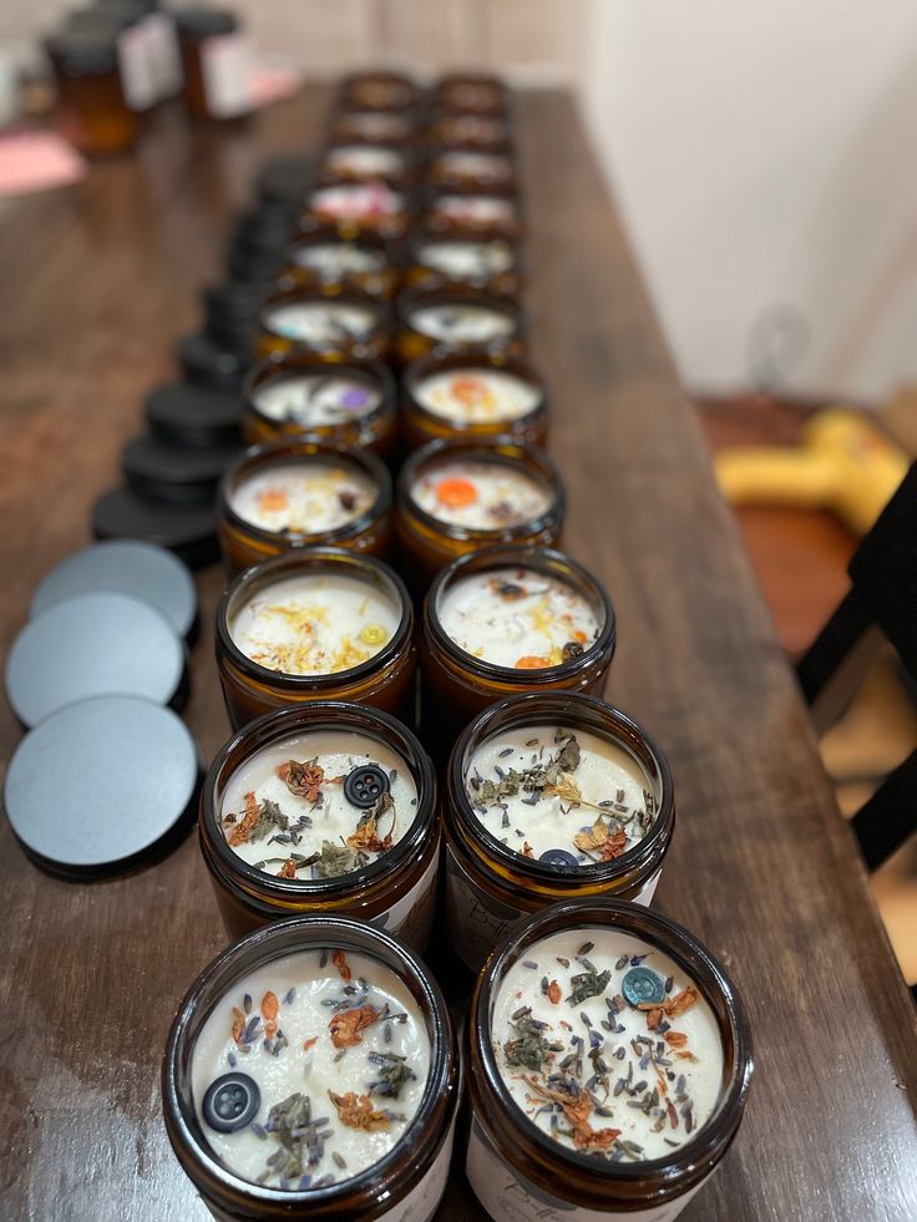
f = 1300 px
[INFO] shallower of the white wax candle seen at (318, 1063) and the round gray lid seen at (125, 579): The white wax candle.
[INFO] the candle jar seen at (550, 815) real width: 0.08 m.
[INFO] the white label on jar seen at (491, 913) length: 0.06 m.
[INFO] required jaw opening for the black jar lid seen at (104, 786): 0.07 m.
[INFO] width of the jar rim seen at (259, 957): 0.07 m.
